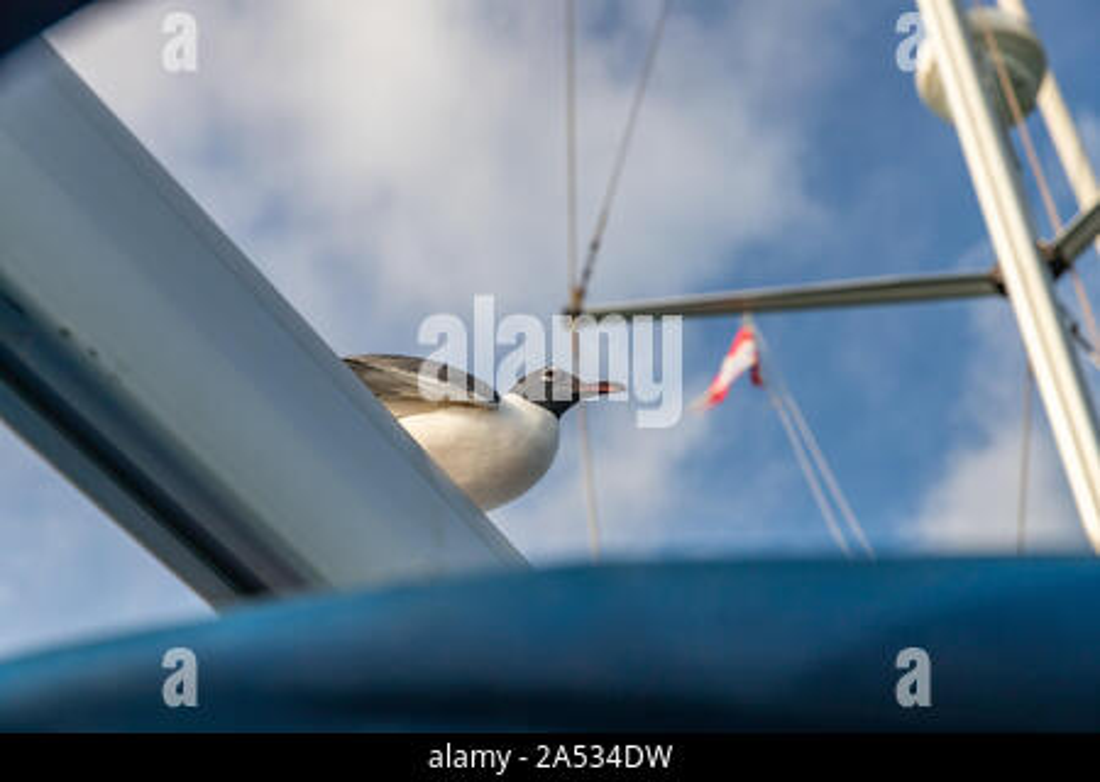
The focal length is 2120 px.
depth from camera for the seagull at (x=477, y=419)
The camera is separated from the seagull at (x=477, y=419) by 1.872 metres.
